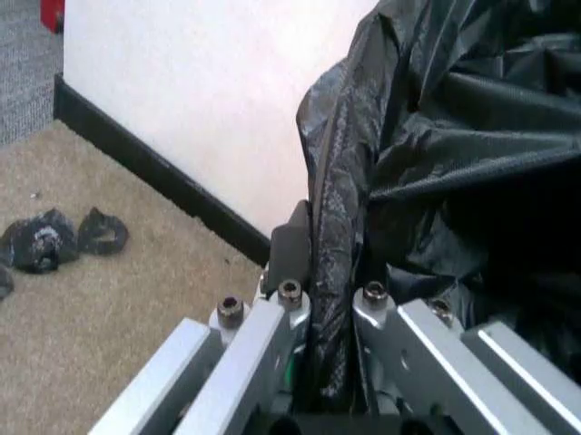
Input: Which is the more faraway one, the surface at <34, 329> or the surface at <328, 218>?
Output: The surface at <34, 329>.
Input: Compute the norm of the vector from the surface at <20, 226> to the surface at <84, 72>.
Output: 0.204 m.
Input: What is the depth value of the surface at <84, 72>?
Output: 0.462 m.
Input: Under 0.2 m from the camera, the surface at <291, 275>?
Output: Yep.
